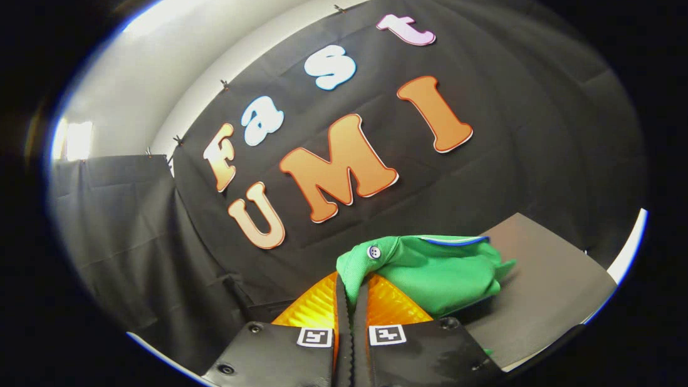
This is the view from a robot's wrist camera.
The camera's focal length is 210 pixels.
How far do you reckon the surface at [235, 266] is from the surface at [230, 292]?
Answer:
about 238 mm
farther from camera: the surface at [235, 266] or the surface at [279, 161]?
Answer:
the surface at [235, 266]
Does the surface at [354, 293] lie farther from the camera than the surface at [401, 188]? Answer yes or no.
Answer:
no
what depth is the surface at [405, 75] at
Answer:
about 641 mm
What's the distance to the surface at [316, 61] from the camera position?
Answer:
about 778 mm
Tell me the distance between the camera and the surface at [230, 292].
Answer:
about 1046 mm
